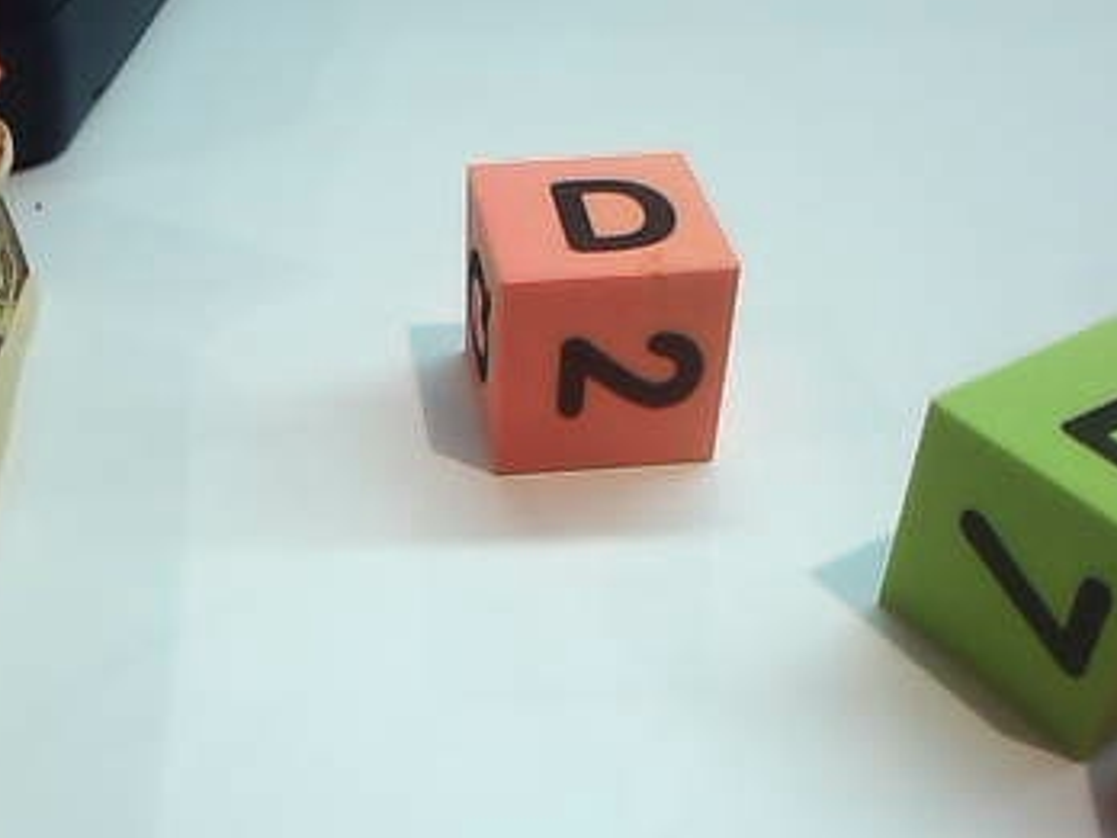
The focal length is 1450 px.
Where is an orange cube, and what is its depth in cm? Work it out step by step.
Pixel: (601, 309)
Opposite edges: (595, 159), (611, 466)
Span in the image = sqrt((611 - 595)**2 + (466 - 159)**2) = 307 px
Actual span ~ 6.9 cm
Distance = focal length * actual span / span in the image = 1450 * 6.9 / 307 = 32.6 cm
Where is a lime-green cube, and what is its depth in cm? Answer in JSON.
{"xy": [1108, 524], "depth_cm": 23.6}
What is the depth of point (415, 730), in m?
0.266
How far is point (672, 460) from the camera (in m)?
0.326
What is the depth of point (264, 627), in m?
0.286
